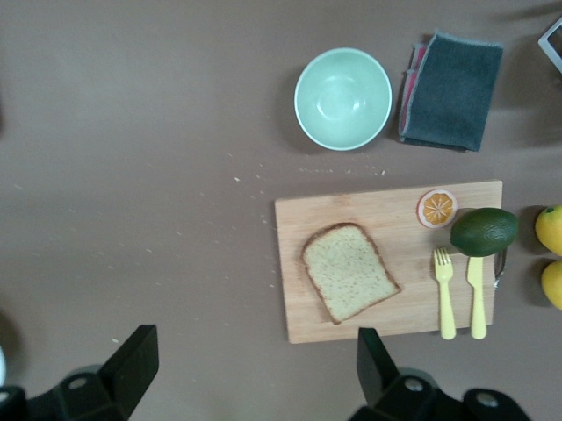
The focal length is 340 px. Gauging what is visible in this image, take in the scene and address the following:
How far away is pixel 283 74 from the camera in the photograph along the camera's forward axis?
0.458 meters

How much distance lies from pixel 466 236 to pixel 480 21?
0.284 meters

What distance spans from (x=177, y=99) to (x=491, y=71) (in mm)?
420

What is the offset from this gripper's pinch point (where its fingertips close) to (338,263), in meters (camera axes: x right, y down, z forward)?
(0.093, 0.017, 0.340)

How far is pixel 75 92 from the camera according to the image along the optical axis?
0.462 metres

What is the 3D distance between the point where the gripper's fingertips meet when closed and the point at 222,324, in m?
0.415

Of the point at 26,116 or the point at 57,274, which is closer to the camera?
the point at 26,116

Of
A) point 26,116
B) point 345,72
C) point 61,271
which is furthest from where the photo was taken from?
point 61,271

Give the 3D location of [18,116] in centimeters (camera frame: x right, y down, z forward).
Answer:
(-37.0, -13.4, 47.0)

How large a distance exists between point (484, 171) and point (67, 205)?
61.5cm

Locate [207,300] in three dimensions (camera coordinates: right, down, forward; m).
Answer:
(-0.120, 0.141, 0.540)

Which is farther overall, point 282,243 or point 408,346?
point 408,346

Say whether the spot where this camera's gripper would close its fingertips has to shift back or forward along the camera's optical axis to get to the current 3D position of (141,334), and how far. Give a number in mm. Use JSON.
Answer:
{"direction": "back", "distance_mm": 27}

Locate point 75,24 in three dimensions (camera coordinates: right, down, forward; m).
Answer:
(-0.272, -0.247, 0.442)

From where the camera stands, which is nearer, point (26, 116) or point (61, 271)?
point (26, 116)

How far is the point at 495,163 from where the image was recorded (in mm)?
487

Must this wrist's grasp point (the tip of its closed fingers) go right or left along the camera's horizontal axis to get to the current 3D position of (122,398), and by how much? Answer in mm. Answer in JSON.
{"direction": "left", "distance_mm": 45}

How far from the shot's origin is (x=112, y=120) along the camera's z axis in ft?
1.547

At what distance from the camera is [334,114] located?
0.457m

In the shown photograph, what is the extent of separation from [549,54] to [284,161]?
1.247 feet

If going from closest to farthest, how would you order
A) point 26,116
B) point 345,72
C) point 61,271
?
point 345,72, point 26,116, point 61,271

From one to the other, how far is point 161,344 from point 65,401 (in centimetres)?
51.0

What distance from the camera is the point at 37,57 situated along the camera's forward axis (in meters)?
0.452

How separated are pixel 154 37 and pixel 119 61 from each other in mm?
57

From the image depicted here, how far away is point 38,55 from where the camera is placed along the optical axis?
1.481ft

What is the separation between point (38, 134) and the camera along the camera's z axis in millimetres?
476

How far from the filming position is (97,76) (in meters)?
0.458
